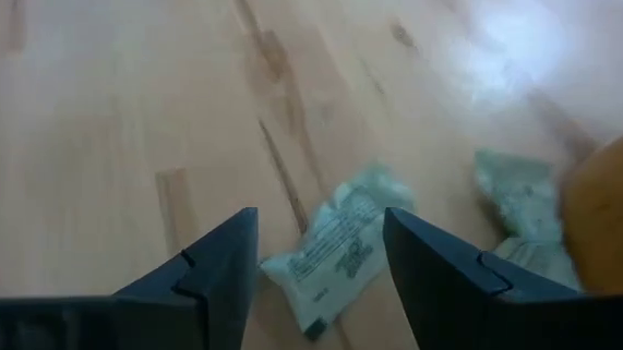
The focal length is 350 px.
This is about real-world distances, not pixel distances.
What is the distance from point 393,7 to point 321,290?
153mm

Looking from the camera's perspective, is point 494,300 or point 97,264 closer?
point 494,300

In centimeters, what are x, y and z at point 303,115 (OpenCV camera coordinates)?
(-0.3, -2.5, 14.8)

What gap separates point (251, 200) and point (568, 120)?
145 mm

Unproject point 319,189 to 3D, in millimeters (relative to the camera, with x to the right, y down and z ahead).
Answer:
(3, 5, 132)

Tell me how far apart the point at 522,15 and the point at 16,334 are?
24.1 centimetres

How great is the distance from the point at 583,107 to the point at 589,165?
5.3cm

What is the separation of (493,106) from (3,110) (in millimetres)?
205

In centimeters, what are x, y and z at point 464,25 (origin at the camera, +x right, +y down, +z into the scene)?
(8.0, -7.8, 18.7)

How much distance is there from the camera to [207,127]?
0.460 feet

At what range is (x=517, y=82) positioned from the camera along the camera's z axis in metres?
0.171

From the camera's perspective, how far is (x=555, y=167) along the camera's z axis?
14.9 cm

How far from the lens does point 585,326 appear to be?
0.153 feet

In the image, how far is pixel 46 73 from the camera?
0.145m

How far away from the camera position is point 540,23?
0.640 ft

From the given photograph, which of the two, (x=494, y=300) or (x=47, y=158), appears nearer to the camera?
(x=494, y=300)

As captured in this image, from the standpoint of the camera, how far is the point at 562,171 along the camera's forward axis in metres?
0.148

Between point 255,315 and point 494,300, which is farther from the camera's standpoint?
point 255,315

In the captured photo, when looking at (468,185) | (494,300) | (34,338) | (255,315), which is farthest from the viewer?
(468,185)

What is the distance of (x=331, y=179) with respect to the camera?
135mm

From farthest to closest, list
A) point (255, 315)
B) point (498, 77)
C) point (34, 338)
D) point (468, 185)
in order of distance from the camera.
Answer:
point (498, 77), point (468, 185), point (255, 315), point (34, 338)

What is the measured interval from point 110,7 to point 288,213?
138 mm

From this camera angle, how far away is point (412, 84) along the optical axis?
16.3cm
